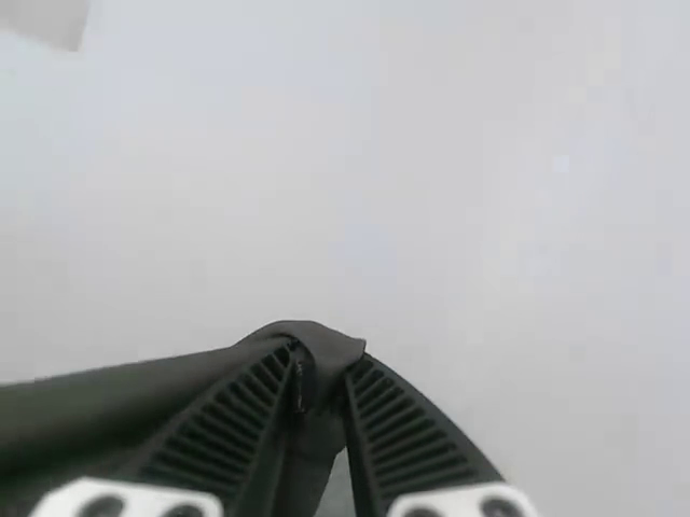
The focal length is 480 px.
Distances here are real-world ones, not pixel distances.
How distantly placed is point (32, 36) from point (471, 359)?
0.388m

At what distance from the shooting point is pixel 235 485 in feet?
0.268

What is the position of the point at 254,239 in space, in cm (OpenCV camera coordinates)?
(-7.9, -1.5, 38.2)

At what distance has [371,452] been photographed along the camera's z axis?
91 millimetres

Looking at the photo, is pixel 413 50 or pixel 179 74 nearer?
pixel 413 50

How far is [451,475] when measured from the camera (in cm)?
8.5

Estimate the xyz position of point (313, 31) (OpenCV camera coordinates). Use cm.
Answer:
(-2.6, -14.1, 30.2)

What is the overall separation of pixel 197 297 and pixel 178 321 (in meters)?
0.037

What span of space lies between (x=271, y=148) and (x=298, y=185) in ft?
0.107

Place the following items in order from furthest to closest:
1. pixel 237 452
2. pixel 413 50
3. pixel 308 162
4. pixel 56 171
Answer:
pixel 56 171 → pixel 308 162 → pixel 413 50 → pixel 237 452

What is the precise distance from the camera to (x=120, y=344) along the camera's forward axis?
466 mm

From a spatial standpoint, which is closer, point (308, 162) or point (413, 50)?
point (413, 50)

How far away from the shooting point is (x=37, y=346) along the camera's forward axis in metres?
0.441

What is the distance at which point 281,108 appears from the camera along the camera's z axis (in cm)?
32.8

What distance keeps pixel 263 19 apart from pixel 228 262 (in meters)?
0.185

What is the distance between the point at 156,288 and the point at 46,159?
135 mm

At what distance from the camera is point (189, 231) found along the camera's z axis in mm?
410

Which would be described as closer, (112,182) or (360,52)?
(360,52)

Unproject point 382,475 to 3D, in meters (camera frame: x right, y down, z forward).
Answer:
(0.005, 0.038, 0.085)

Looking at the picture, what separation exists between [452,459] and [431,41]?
0.250 metres

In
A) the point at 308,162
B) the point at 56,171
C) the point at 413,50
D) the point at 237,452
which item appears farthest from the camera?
the point at 56,171

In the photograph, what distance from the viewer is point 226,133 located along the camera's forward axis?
1.174ft

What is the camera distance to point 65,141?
0.374 m
